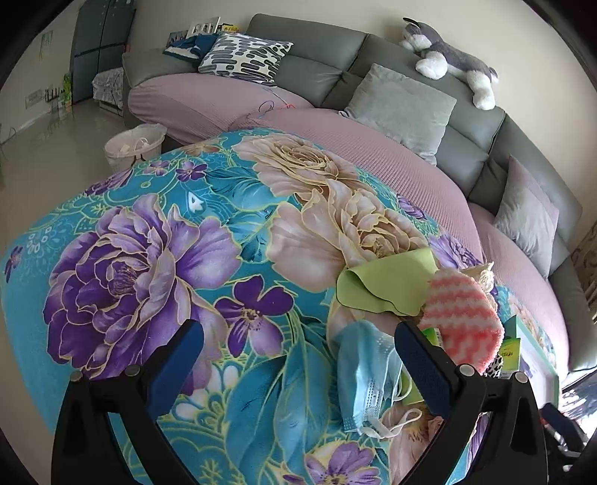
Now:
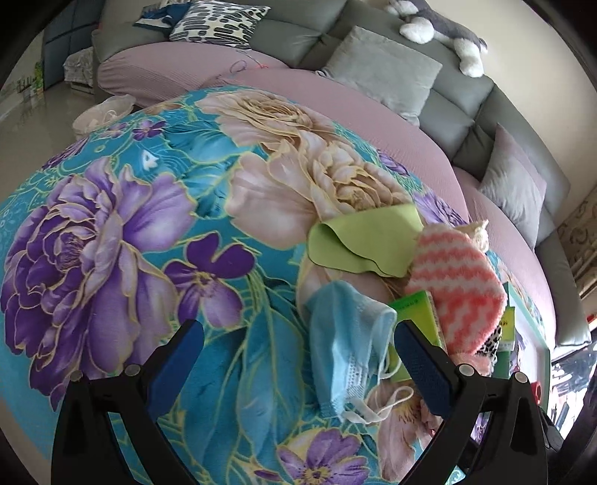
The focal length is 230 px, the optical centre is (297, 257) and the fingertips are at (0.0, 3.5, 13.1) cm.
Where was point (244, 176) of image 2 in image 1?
[281, 224]
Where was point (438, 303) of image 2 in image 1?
[445, 337]
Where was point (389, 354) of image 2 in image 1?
[402, 381]
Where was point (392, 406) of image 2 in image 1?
[403, 425]
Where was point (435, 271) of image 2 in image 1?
[444, 310]
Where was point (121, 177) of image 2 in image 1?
[170, 216]
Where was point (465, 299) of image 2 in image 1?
[468, 334]
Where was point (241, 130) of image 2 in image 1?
[276, 179]
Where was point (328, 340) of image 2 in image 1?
[353, 367]
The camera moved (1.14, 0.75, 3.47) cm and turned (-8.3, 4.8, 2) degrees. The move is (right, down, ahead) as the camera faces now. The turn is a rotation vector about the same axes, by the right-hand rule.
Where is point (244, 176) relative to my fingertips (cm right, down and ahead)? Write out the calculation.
Match in image 1: (281, 224)
Lens distortion: too large to triangulate
Depth ≈ 20.8 cm
Right of the camera ≈ -5.1 cm
Down from the camera ≈ -7.8 cm
Offset = (right, down, depth) - fingertips = (-5.1, -7.8, 20.8) - (0.0, 3.5, 13.1) = (-5.1, -11.3, 7.7) cm
If I closed now, would that point be between the fingertips? no
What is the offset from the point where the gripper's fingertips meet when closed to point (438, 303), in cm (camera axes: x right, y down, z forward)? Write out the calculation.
Match in image 1: (445, 337)
Lens distortion: too large to triangulate
Depth ≈ 15.6 cm
Right of the camera ≈ 11.3 cm
Down from the camera ≈ 3.7 cm
Offset = (right, down, depth) - fingertips = (11.3, 3.7, 15.6) - (0.0, 3.5, 13.1) = (11.3, 0.2, 2.5) cm
If I closed now, would that point be between the fingertips? no
